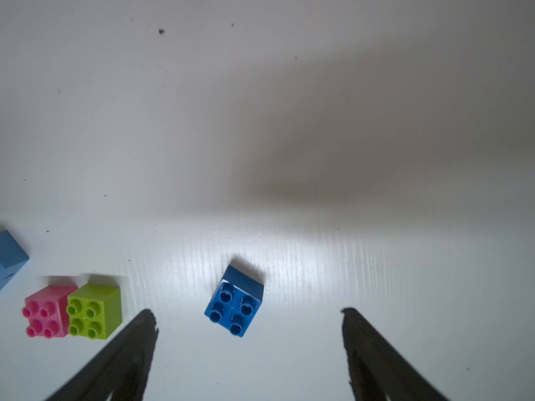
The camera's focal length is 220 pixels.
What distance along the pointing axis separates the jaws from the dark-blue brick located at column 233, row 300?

Estimated 4.9 cm.

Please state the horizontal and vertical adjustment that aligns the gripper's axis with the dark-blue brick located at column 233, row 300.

It's 0.8 cm to the left and 4.4 cm down.

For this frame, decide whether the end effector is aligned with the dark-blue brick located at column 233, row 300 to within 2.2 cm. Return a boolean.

False

